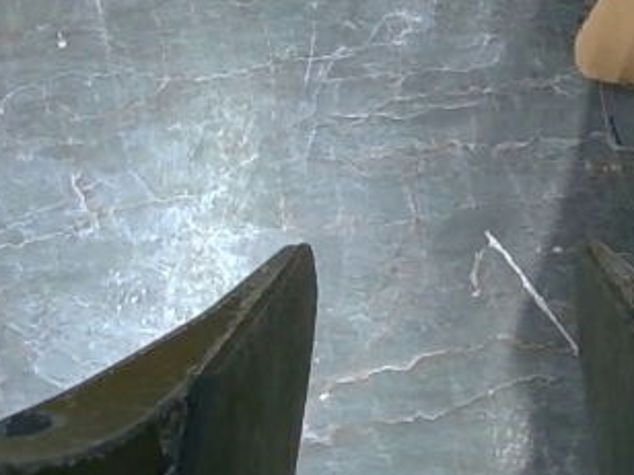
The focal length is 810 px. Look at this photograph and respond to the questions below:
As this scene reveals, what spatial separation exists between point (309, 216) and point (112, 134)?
0.249 feet

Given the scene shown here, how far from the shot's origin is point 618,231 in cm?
29.2

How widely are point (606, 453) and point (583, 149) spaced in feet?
0.62

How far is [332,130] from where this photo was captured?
293 millimetres

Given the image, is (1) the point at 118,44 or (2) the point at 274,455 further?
(1) the point at 118,44

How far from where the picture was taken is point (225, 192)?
30.0cm

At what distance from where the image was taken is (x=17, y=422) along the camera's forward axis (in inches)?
3.35

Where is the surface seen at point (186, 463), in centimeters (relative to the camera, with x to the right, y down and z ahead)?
(-1.2, 2.2, 8.2)

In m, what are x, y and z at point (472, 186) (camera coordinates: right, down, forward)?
(0.057, -0.019, 0.293)

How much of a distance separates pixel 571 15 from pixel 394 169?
8.6 cm

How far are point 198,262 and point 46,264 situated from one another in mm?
54

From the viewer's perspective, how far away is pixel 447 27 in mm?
283

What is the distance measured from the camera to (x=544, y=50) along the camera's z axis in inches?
11.08

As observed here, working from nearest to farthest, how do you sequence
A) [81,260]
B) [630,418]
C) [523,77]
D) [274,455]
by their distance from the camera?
[630,418]
[274,455]
[523,77]
[81,260]

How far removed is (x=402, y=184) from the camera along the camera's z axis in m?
0.29

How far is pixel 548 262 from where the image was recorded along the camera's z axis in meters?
0.30

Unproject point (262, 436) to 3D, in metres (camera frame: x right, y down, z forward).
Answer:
(-0.007, 0.026, 0.112)

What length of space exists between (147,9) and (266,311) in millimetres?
204

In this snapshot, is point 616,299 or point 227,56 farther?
point 227,56

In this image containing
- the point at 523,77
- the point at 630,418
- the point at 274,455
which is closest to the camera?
the point at 630,418

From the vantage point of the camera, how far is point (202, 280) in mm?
306

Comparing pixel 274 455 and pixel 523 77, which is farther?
pixel 523 77
